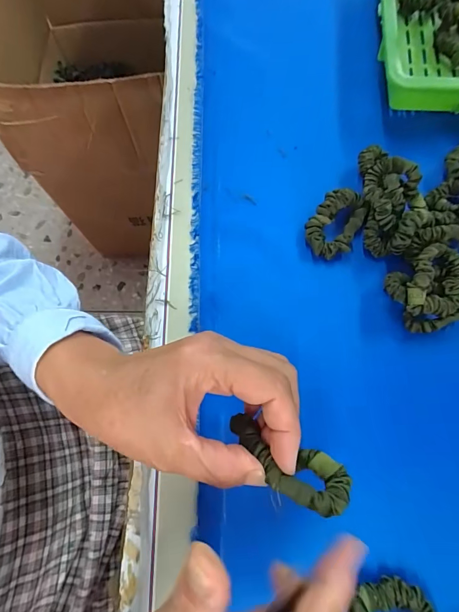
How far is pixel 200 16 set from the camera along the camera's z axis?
40.7 centimetres

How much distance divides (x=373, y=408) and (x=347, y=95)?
0.33m

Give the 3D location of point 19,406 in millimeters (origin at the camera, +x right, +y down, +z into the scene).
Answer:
(-194, 93, 327)

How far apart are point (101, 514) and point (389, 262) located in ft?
1.16

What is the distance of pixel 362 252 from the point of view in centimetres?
32.5

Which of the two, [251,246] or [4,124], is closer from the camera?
[251,246]

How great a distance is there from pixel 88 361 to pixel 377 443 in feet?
0.81

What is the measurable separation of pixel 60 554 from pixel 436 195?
1.546 feet

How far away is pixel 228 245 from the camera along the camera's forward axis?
0.34m

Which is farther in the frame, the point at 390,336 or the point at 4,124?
the point at 4,124

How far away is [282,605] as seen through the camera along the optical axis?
0.15m

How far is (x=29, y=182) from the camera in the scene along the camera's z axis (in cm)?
113.9

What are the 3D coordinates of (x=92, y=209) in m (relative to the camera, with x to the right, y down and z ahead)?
(-0.327, -0.231, 0.842)

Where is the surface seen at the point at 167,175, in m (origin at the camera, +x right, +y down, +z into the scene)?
(-0.062, -0.130, 0.352)

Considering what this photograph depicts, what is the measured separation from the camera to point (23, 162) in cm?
66.5

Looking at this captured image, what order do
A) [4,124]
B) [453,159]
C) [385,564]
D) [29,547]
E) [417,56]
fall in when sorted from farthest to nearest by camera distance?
[4,124] → [417,56] → [453,159] → [29,547] → [385,564]

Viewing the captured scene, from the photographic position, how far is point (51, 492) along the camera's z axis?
31.7cm

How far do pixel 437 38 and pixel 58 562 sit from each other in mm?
619

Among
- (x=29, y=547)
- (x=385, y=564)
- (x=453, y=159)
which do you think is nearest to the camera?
(x=385, y=564)

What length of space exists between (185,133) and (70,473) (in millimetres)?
360

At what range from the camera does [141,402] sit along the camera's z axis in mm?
180

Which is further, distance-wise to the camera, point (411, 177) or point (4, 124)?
point (4, 124)

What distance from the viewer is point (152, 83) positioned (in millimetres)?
524
